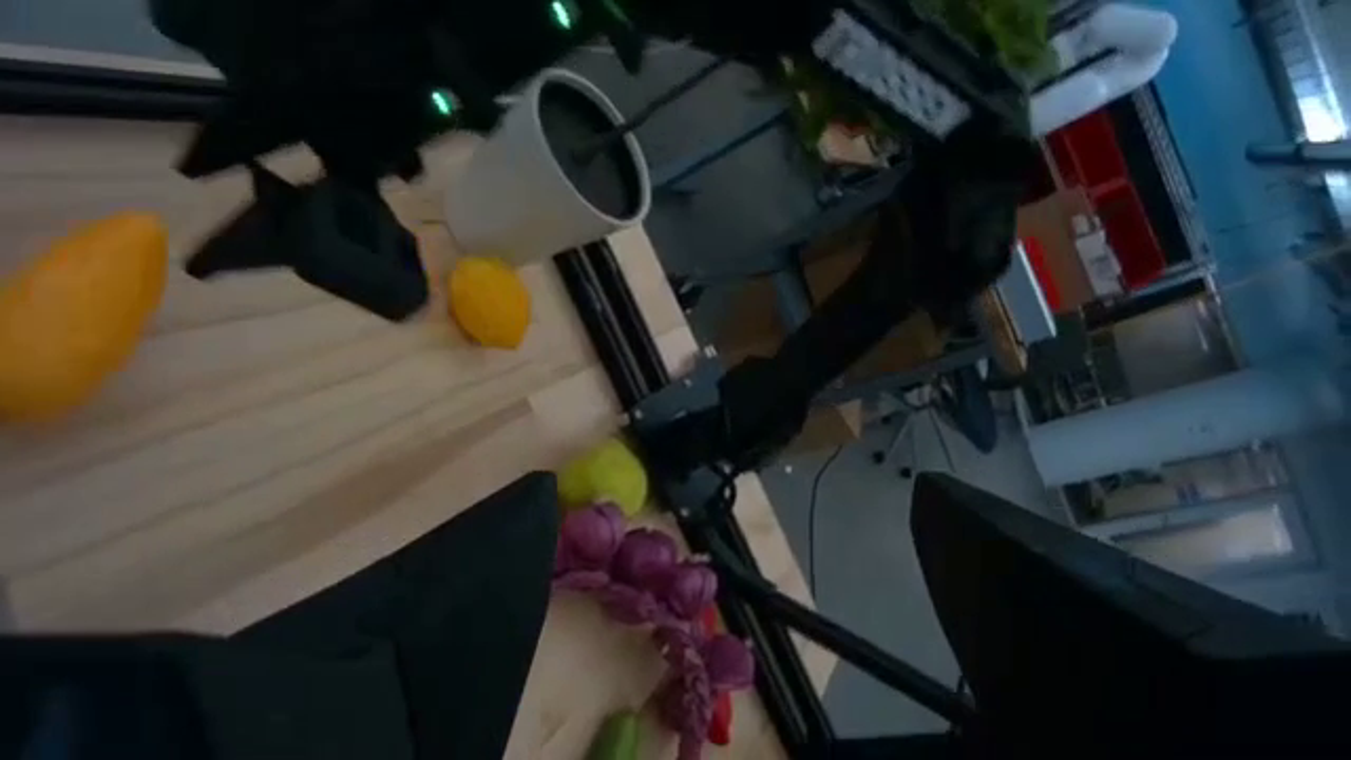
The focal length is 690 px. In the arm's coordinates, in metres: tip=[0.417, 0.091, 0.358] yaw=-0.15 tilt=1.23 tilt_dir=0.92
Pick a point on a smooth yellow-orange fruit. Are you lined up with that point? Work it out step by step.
Smooth yellow-orange fruit: pixel (81, 294)
Going straight down, the gripper lands at: (14, 736)
Error right in the image ≈ -0.071 m (measured parallel to the ground, though from here the point appears right of the landing spot)
Error up in the image ≈ 0.163 m
Image right, in the arm's axes = (cos(yaw), sin(yaw)) = (cos(-0.15), sin(-0.15)) = (0.989, -0.149)
Image up, in the arm's axes = (-sin(yaw), cos(yaw)) = (0.149, 0.989)
Move = error right × image right + error up × image up = -0.071 × (0.989, -0.149) + 0.163 × (0.149, 0.989) = (-0.046, 0.172) m
New position = tip + move = (0.417, 0.091) + (-0.046, 0.172) = (0.371, 0.263) m
Distance to move = √((-0.046)² + 0.172²) = 0.178 m
Lined up (within 0.02 m)? 0.178 ≥ 0.02, so no
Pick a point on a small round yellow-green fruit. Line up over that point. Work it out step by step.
Small round yellow-green fruit: pixel (602, 476)
Going straight down, the gripper lands at: (14, 736)
Error right in the image ≈ 0.262 m
Error up in the image ≈ 0.213 m
Image right, in the arm's axes = (cos(yaw), sin(yaw)) = (cos(-0.15), sin(-0.15)) = (0.989, -0.149)
Image up, in the arm's axes = (-sin(yaw), cos(yaw)) = (0.149, 0.989)
Move = error right × image right + error up × image up = 0.262 × (0.989, -0.149) + 0.213 × (0.149, 0.989) = (0.291, 0.172) m
New position = tip + move = (0.417, 0.091) + (0.291, 0.172) = (0.708, 0.263) m
Distance to move = √(0.291² + 0.172²) = 0.338 m
Lined up before the move (within 0.02 m)? 0.338 ≥ 0.02, so no
